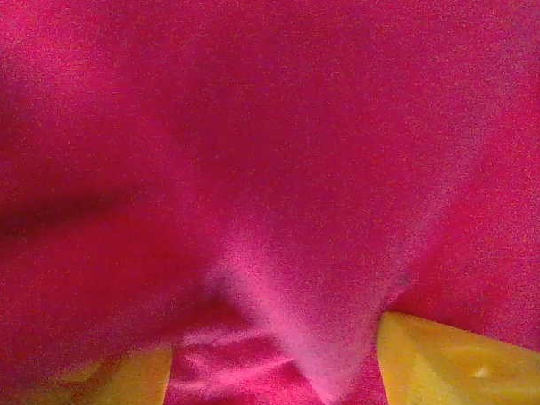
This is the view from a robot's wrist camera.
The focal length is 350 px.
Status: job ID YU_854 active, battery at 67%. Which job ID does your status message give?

The job ID is YU_854.

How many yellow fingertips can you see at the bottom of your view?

Two yellow fingertips

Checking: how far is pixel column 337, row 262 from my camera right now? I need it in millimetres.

Approximately 81 mm.

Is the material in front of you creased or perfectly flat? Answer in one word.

Creased

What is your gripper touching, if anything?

Pinkish-red fabric

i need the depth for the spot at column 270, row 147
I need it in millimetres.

Roughly 74 mm.

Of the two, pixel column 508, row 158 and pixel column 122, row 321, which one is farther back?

I think pixel column 508, row 158.

